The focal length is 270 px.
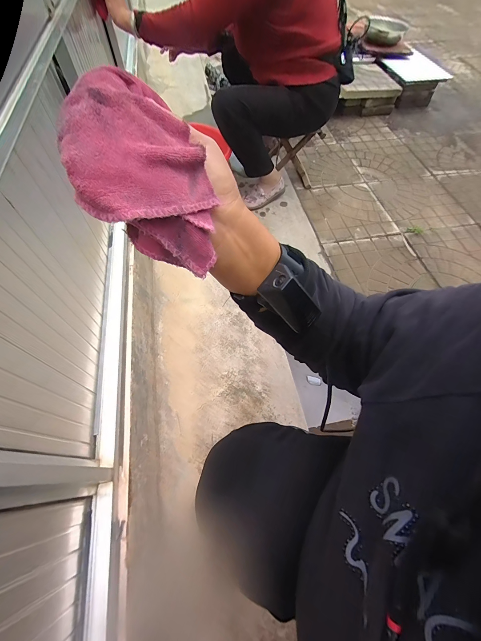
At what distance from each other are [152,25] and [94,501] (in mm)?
1342

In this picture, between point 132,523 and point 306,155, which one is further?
point 306,155

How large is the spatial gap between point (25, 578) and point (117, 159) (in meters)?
0.425

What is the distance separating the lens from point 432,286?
46.74 inches

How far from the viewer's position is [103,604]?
0.391 meters

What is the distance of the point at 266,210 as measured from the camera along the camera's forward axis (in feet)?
4.573

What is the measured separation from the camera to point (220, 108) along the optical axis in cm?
93.5

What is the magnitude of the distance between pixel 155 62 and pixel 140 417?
2410 millimetres

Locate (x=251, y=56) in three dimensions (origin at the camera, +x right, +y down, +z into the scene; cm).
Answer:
(4.5, -105.5, 106.2)

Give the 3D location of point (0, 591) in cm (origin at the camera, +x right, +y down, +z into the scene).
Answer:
(-23.2, 26.2, 25.7)

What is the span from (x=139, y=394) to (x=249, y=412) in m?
0.284

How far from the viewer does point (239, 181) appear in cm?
147.1

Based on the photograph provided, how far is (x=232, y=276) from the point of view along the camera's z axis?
0.250m

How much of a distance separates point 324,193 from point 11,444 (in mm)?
1669

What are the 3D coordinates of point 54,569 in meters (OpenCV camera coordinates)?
(-0.232, 0.311, 0.332)

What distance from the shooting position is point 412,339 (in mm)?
216

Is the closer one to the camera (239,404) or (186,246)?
(186,246)

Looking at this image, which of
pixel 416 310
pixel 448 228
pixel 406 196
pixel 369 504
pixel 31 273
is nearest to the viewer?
pixel 369 504

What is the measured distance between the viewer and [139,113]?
0.590 ft

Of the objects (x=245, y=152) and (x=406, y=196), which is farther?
(x=406, y=196)

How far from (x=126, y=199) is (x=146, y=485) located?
57.8 cm

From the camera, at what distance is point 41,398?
354mm

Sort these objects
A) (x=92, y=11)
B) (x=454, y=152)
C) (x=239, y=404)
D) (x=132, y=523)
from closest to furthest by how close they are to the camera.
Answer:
(x=132, y=523), (x=239, y=404), (x=92, y=11), (x=454, y=152)
